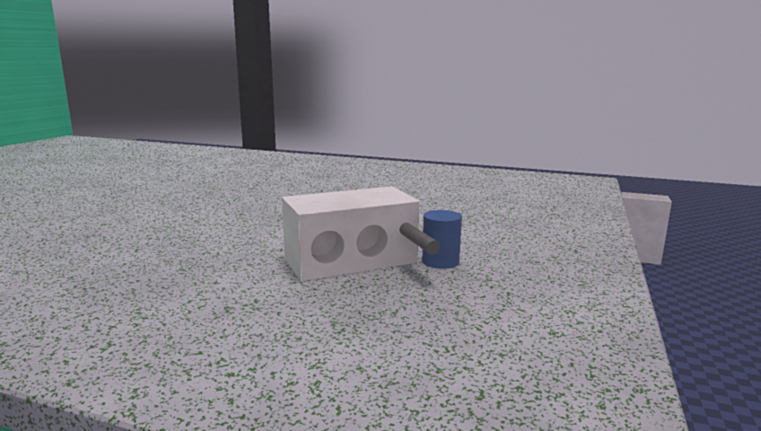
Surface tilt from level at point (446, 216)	1°
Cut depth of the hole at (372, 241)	2.0 centimetres
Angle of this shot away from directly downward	73°
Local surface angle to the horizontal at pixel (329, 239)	90°
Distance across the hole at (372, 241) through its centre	3.1 centimetres
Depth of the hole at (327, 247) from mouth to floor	2.2 centimetres
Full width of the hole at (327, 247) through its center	3.1 centimetres
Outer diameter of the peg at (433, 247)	1.2 centimetres
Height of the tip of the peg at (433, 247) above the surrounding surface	5.4 centimetres
